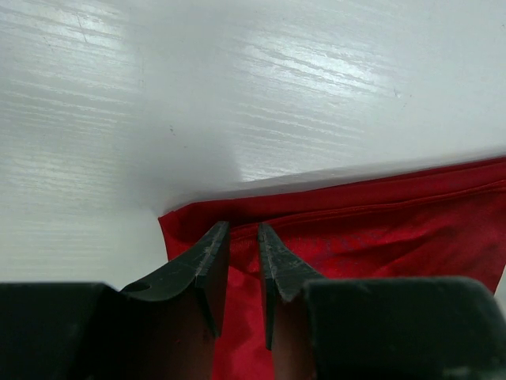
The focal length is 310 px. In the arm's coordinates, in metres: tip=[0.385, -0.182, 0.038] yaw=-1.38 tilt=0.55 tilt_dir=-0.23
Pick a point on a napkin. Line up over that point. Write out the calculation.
Napkin: pixel (379, 226)
Spot straight below the gripper: (234, 209)
Error right in the picture ≈ 0.093 m
Error up in the picture ≈ -0.022 m
Picture right, in the arm's axes = (cos(yaw), sin(yaw)) = (cos(-1.38), sin(-1.38)) = (0.190, -0.982)
Picture up, in the arm's axes = (-sin(yaw), cos(yaw)) = (0.982, 0.190)
Move = error right × picture right + error up × picture up = 0.093 × (0.190, -0.982) + (-0.022) × (0.982, 0.190) = (-0.004, -0.096) m
New position = tip + move = (0.385, -0.182) + (-0.004, -0.096) = (0.381, -0.278) m
Length of the move = √((-0.004)² + (-0.096)²) = 0.096 m
Already lined up (within 0.02 m)? 0.096 ≥ 0.02, so no
